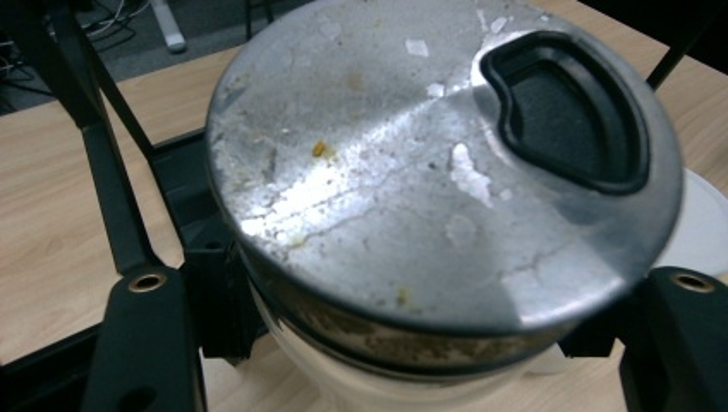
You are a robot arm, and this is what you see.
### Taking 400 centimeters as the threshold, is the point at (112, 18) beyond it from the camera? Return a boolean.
False

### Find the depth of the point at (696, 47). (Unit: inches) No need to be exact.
I'd estimate 18 inches.

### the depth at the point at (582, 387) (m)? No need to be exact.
Looks like 0.22 meters.

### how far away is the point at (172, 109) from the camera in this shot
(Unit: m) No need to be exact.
The depth is 0.37 meters.

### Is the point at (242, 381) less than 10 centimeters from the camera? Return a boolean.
False

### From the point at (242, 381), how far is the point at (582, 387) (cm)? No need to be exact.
roughly 20 centimeters

